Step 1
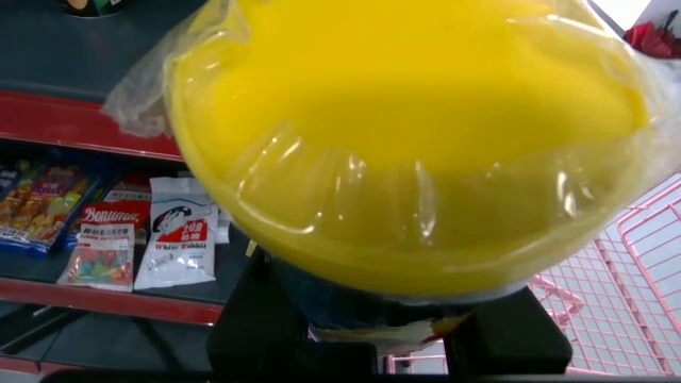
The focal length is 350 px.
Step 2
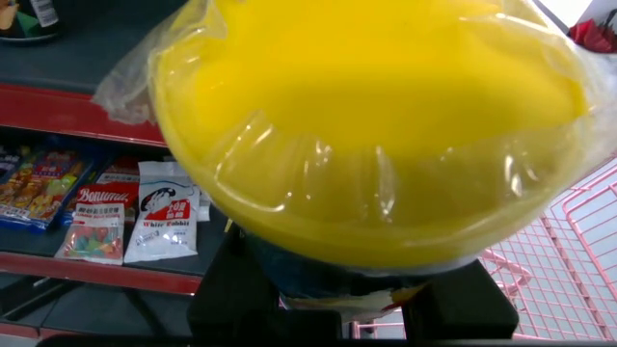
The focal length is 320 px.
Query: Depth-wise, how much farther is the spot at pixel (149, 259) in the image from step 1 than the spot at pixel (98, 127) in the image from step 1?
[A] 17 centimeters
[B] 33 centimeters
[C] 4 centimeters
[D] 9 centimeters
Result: [B] 33 centimeters
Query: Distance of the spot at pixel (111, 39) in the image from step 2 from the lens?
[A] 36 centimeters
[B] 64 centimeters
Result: [A] 36 centimeters
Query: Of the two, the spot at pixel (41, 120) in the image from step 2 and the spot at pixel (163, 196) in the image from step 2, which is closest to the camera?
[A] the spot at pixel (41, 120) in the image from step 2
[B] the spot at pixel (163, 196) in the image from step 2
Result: [A] the spot at pixel (41, 120) in the image from step 2
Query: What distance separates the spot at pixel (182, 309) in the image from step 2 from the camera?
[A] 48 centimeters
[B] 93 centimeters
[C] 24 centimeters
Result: [B] 93 centimeters
